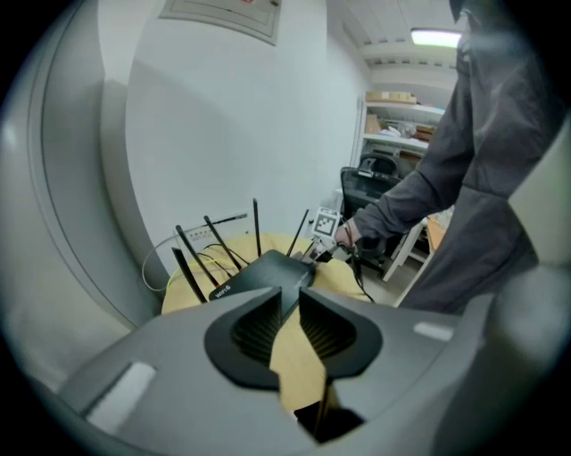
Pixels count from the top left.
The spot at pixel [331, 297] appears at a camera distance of 9.0 cm.
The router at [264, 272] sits 35.1 cm from the camera.
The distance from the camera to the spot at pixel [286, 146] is 63.1 cm.
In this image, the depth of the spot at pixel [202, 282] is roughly 34.8 cm.
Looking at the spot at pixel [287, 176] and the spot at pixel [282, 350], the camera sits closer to the spot at pixel [282, 350].
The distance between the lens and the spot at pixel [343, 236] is 36.4 cm.
